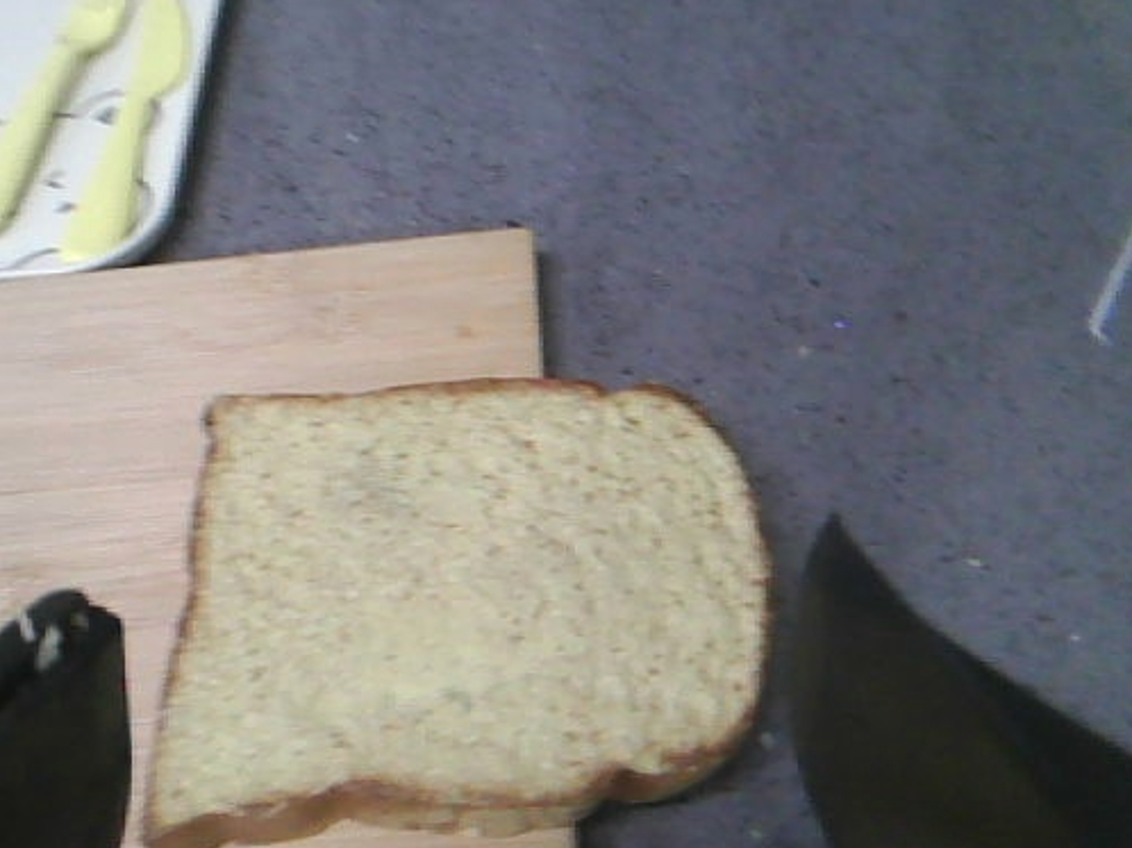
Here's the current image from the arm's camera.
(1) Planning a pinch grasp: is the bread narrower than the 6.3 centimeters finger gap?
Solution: No.
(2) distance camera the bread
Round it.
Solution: 27 centimeters.
